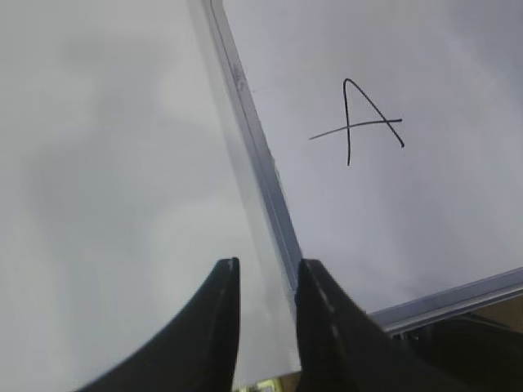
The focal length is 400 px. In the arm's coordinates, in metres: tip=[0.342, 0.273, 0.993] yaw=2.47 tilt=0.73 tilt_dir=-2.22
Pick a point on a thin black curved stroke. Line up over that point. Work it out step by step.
Thin black curved stroke: at (384, 120)
Spot straight below the gripper: (268, 322)
Offset right in the picture: about 0.104 m
Offset up in the picture: about 0.176 m
Picture right, in the arm's axes = (cos(yaw), sin(yaw)) = (cos(2.47), sin(2.47)) = (-0.783, 0.622)
Picture up, in the arm's axes = (-sin(yaw), cos(yaw)) = (-0.622, -0.783)
Move = offset right * picture right + offset up * picture up = 0.104 * (-0.783, 0.622) + 0.176 * (-0.622, -0.783) = (-0.191, -0.073) m
Goal = tip + move = (0.342, 0.273) + (-0.191, -0.073) = (0.151, 0.200) m
Distance to move = sqrt((-0.191)^2 + (-0.073)^2) = 0.204 m
Lined up before the move (within 0.02 m)? 0.204 >= 0.02, so no
